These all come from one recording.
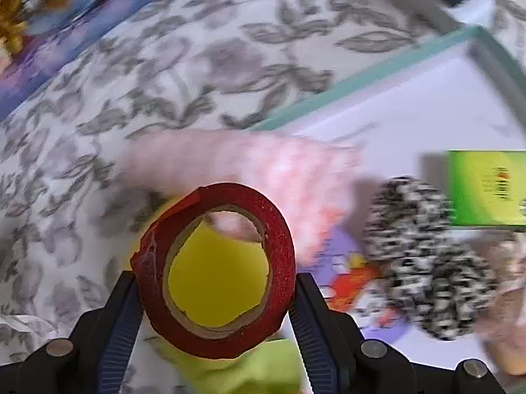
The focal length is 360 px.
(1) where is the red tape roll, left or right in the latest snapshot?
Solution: left
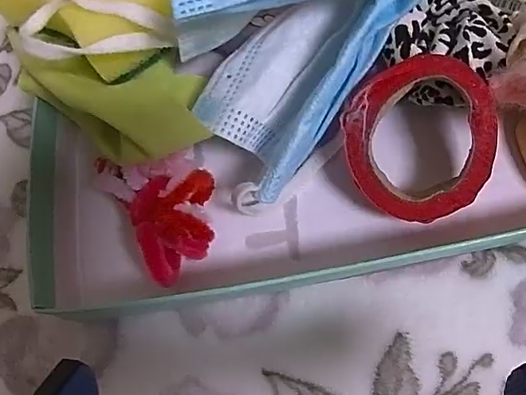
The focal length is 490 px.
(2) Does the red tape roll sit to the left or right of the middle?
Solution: right
